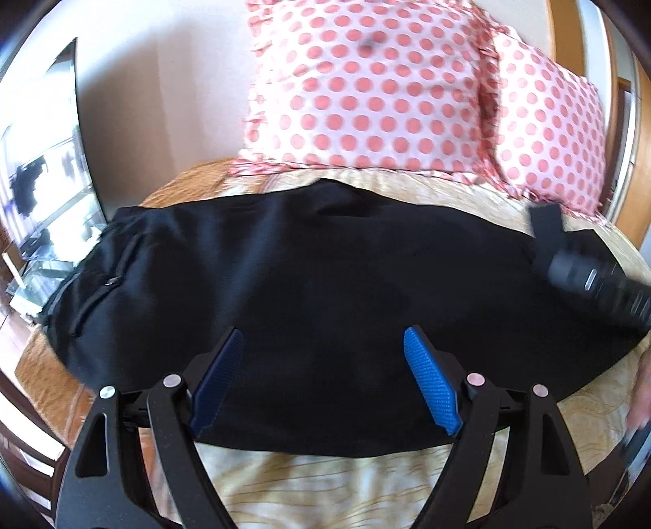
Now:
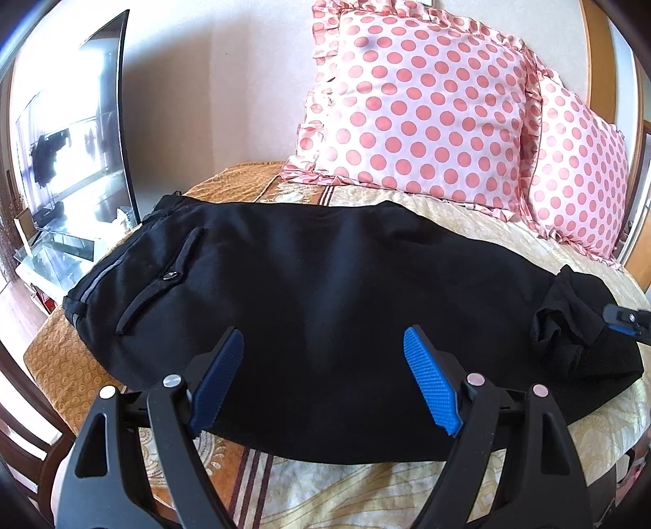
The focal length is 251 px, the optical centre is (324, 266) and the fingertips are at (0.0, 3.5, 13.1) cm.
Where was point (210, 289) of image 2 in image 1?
[140, 287]
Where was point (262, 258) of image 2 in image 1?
[187, 253]
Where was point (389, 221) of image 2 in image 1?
[318, 199]
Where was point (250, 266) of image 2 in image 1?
[174, 262]
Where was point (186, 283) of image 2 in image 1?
[124, 285]
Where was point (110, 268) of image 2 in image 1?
[71, 281]
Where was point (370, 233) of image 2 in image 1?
[293, 213]
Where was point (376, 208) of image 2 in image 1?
[307, 187]
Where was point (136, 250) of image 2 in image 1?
[90, 263]
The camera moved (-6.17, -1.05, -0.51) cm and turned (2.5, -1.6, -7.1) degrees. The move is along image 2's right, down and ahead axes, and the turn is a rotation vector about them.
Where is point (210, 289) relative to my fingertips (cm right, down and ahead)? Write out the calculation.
Match in image 1: (140, 287)
Lens distortion: too large to triangulate
Depth by eye ~ 16.5 cm
Right of the camera ~ -8.2 cm
Down from the camera ~ 1.6 cm
From the fingertips = (right, down, depth) - fingertips = (-8.2, 1.6, 16.5) - (0.0, 3.5, 13.1) = (-8.2, -1.9, 3.4) cm
Between the fingers? no
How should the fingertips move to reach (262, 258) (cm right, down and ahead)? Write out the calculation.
Match in image 1: (187, 253)
Lens distortion: too large to triangulate
Depth by eye ~ 20.9 cm
Right of the camera = (x - centre x) * depth / focal length = (262 - 324) * 20.9 / 251 = -5.2 cm
Down from the camera = (y - centre y) * depth / focal length = (258 - 266) * 20.9 / 251 = -0.7 cm
From the fingertips = (right, down, depth) - fingertips = (-5.2, -0.7, 20.9) - (0.0, 3.5, 13.1) = (-5.2, -4.2, 7.8) cm
Between the fingers? no
